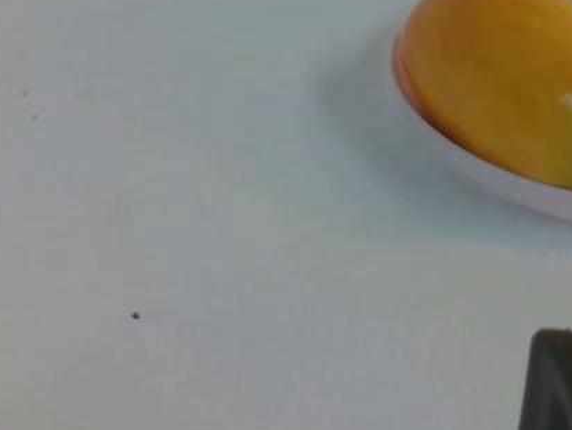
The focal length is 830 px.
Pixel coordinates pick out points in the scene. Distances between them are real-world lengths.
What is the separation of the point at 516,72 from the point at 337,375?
0.119 m

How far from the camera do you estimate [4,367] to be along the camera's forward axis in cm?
27.3

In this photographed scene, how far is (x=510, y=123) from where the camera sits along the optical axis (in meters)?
0.289

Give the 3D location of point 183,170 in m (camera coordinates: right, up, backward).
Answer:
(-0.042, 0.018, -0.341)

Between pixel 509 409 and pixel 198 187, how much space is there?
14.8cm

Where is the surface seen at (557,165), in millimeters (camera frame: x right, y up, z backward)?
(92, 17, -285)

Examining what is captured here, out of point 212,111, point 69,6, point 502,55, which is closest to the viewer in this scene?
point 502,55

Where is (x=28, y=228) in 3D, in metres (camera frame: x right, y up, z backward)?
(-0.099, -0.005, -0.321)

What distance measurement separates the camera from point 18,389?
0.266 metres

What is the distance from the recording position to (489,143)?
299 mm

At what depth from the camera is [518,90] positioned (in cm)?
28.5

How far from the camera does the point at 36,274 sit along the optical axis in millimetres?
303

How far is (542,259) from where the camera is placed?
293 millimetres

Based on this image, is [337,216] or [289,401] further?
[337,216]

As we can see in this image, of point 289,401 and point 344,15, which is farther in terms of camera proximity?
point 344,15

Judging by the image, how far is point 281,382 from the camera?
0.859ft

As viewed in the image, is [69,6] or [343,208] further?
[69,6]

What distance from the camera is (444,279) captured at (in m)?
0.289

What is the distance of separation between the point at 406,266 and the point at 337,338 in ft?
0.132

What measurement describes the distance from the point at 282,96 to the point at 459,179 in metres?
0.093

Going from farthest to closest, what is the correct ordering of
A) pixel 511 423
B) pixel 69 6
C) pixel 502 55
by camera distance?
pixel 69 6, pixel 502 55, pixel 511 423

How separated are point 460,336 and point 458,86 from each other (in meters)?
0.092

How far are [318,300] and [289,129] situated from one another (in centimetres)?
9.8
